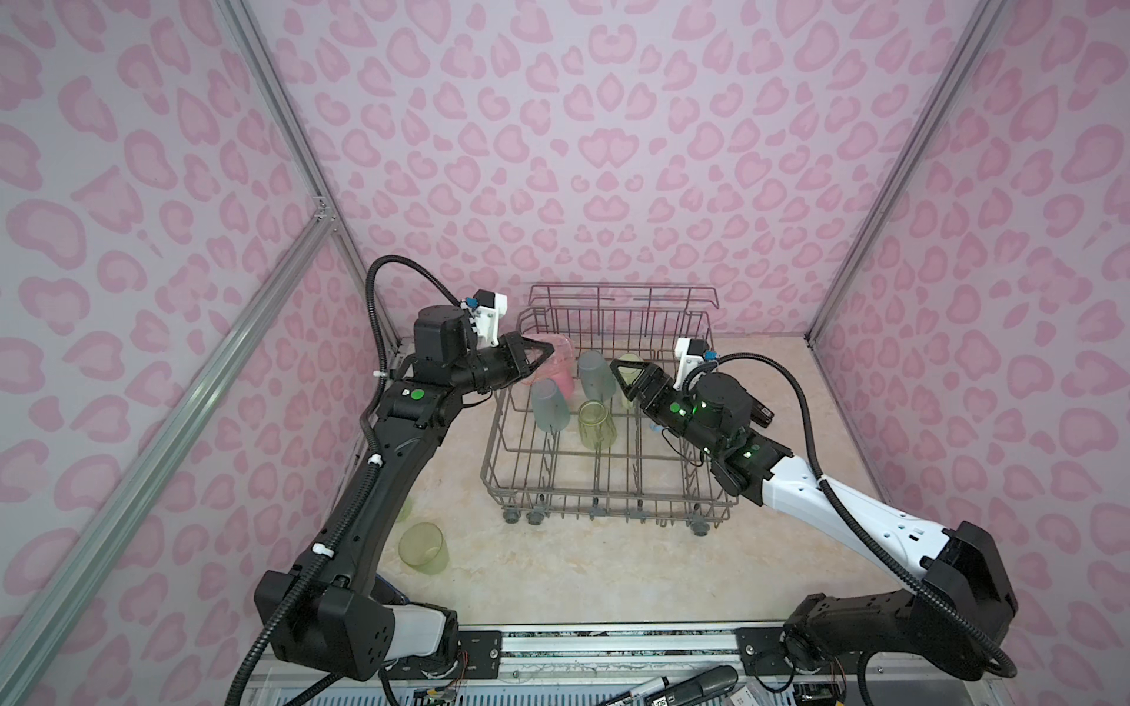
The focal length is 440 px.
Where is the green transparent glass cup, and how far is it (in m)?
(598, 432), 0.995 m
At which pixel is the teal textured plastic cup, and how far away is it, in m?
(598, 381), 1.011 m
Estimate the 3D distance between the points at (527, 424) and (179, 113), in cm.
76.4
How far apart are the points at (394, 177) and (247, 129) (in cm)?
24.8
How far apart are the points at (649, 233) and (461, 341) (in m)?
0.62
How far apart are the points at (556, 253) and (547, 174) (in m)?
0.19
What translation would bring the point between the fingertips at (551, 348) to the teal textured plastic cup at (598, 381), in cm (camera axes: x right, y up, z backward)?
8.7, -5.7, -29.3
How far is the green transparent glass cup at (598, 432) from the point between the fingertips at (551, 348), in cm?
33.7
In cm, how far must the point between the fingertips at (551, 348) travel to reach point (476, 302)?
14.0
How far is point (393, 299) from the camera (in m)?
1.16
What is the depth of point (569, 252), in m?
1.06
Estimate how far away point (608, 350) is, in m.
1.19
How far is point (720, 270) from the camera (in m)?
1.10
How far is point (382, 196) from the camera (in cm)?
94.9
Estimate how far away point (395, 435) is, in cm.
49.4
